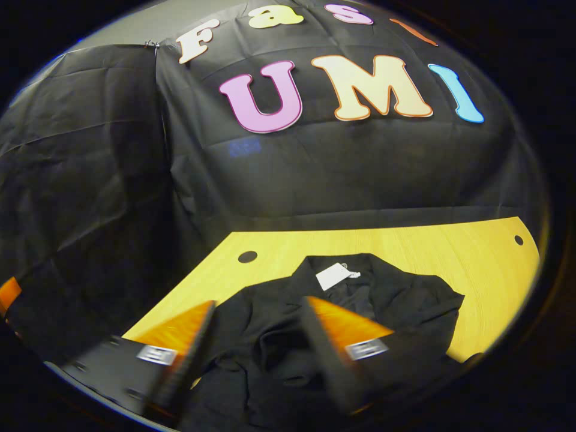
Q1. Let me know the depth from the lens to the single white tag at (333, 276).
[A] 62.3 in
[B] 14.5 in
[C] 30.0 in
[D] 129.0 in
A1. B

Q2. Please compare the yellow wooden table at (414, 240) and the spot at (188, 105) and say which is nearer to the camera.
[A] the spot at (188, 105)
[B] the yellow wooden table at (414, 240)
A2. B

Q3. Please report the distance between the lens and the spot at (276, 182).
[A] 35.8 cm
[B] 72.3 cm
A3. B

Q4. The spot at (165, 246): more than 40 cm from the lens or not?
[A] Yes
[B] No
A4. A

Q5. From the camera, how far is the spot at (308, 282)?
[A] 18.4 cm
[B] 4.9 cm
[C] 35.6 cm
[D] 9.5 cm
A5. C

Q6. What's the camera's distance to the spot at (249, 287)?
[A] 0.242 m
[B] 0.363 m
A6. B

